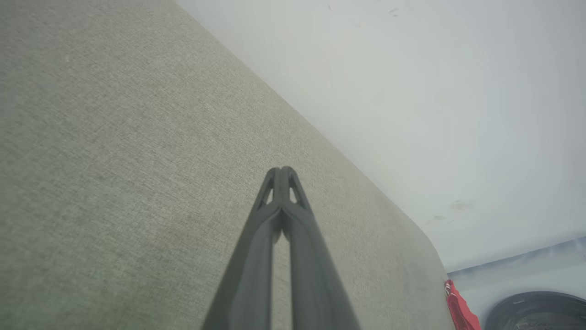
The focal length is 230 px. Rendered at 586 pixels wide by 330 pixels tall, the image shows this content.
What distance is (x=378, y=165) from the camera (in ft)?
2.445

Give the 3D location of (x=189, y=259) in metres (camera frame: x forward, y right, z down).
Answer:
(0.167, -0.076, 0.076)

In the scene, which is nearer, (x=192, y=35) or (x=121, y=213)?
(x=121, y=213)

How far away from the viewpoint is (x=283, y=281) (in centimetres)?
21.1

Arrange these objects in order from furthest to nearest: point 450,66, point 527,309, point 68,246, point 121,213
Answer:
point 527,309 → point 450,66 → point 121,213 → point 68,246

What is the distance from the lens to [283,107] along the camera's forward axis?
421mm

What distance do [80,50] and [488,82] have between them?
0.775m

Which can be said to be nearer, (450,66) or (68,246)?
(68,246)

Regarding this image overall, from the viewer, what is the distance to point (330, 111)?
637 millimetres

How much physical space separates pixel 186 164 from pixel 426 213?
3.109 feet

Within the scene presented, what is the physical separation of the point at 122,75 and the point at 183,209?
138 mm

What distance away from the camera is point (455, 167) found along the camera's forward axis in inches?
28.33

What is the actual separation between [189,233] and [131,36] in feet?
0.725

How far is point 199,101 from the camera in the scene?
256 millimetres

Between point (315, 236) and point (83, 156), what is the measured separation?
0.171 meters

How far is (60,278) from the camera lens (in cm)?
11.4

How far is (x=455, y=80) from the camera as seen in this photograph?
0.552 metres

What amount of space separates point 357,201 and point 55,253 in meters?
0.385

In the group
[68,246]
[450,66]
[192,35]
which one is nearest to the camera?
[68,246]

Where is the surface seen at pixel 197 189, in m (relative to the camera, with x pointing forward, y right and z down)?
(0.196, -0.083, 0.028)

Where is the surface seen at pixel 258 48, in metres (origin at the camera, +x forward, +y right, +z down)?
(0.551, -0.082, -0.268)

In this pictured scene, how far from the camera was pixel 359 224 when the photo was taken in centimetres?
36.4

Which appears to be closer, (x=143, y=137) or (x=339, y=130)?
(x=143, y=137)
